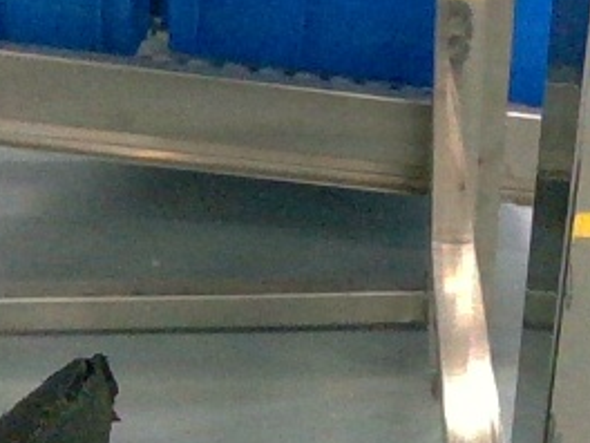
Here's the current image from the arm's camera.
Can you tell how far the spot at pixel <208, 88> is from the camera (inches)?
33 in.
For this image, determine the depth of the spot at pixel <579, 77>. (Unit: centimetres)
17 cm.
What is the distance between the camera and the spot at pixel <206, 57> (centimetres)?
89 cm.
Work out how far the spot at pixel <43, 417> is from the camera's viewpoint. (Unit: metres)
0.09 m.
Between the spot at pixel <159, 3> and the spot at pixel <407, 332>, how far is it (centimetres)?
43 cm.
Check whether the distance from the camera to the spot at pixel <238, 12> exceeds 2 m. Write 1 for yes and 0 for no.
0
